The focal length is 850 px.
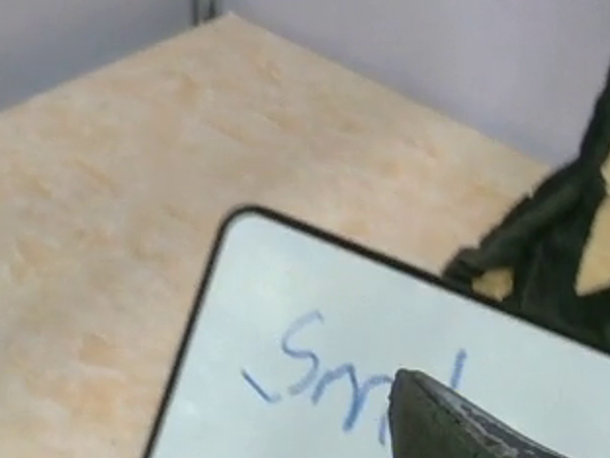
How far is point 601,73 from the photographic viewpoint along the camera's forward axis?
0.786 metres

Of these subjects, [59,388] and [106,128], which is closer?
[59,388]

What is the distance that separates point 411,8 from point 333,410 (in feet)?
1.837

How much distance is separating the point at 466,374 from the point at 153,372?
268 mm

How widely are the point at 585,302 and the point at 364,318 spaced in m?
0.203

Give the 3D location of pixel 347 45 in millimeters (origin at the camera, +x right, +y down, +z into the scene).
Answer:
(43, -201, 958)

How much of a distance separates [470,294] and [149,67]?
612 mm

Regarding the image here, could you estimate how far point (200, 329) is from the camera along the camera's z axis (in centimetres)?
45.5

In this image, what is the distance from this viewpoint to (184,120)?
84.9cm

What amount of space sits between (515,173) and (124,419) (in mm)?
451

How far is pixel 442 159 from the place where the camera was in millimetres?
833

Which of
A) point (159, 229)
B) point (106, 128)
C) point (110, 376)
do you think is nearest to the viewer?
point (110, 376)

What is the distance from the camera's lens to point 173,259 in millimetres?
691

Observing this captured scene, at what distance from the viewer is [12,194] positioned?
73.7 cm

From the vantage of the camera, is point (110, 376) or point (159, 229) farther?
point (159, 229)

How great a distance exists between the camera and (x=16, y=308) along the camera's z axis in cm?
63.2

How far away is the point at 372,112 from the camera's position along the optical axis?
2.917 ft

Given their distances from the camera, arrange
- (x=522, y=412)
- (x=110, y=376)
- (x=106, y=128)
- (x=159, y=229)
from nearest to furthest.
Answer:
(x=522, y=412)
(x=110, y=376)
(x=159, y=229)
(x=106, y=128)

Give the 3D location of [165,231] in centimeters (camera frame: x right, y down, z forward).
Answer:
(-12.1, 0.3, 71.6)

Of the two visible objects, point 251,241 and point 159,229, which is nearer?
point 251,241

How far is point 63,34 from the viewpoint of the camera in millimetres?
925

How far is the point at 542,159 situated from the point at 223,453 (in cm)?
52.3

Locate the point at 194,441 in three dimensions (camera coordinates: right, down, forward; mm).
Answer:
(-61, 117, 456)
